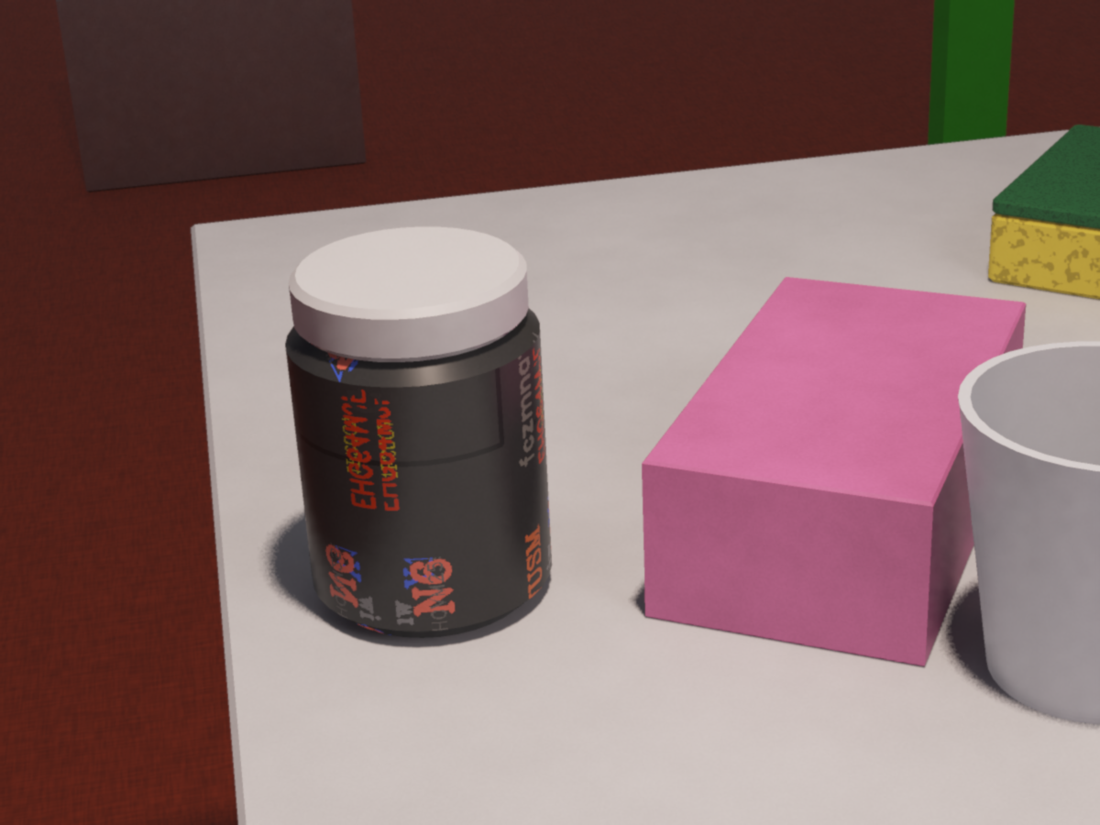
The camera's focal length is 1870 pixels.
Query: camera to the jar near (420, 429) longer than camera to the surface at (290, 461)? (yes/no)
Result: no
Query: Report the point-to-point distance between the jar near (420, 429) and the surface at (878, 304). Answer in inches.
Result: roughly 7.1 inches
Query: From where this photo was taken, how far away is the box near (825, 471)? Answer in inches.
Result: roughly 19.6 inches
Query: What's the camera depth reading for the surface at (10, 243)? Answer in inches.
Result: roughly 106.2 inches
Query: Depth check: is the surface at (2, 475) in front of the surface at (453, 144) from the camera's point of view? (yes/no)
Result: yes
Query: Estimate the distance between the camera and the surface at (878, 304). Answer in inches.
Result: roughly 23.6 inches
